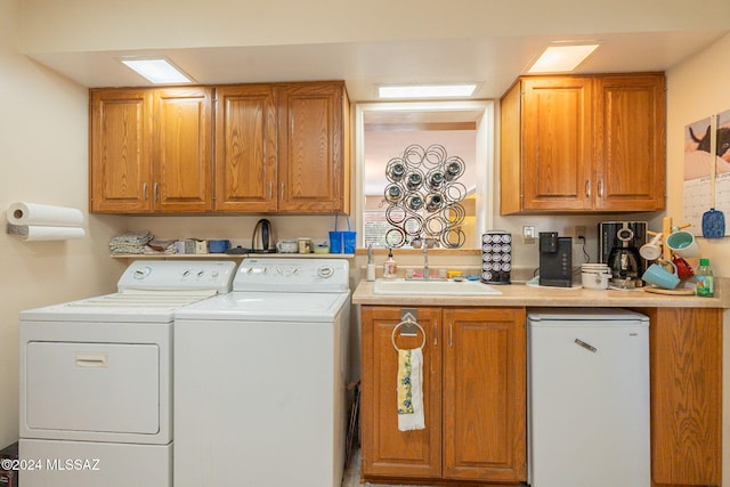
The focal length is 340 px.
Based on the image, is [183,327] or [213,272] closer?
[183,327]

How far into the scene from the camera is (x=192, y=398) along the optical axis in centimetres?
145

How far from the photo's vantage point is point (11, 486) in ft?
4.99

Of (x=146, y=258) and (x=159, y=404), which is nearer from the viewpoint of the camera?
(x=159, y=404)

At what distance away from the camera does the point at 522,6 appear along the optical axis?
5.17ft

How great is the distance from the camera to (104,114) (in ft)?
6.85

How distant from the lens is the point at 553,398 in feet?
5.07

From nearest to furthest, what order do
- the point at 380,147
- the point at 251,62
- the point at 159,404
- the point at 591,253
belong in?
the point at 159,404, the point at 251,62, the point at 591,253, the point at 380,147

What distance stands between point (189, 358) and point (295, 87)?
5.19ft

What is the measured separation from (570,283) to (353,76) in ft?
5.65

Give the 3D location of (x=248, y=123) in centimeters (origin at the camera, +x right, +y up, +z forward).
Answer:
(-71, 73, 203)

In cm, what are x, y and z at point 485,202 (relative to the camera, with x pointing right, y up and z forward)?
(85, 29, 237)

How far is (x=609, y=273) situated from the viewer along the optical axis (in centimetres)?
187

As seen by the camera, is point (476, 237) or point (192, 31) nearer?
point (192, 31)

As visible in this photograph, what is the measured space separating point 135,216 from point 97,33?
1143mm

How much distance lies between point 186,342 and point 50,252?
1.13 metres

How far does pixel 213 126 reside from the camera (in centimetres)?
204

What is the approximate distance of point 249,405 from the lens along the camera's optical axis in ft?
4.70

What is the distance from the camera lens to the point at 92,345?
57.5 inches

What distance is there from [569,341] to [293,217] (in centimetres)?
176

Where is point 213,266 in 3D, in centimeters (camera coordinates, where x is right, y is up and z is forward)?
(-95, -14, 212)

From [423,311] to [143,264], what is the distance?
180 centimetres

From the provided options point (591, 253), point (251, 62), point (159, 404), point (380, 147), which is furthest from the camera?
point (380, 147)
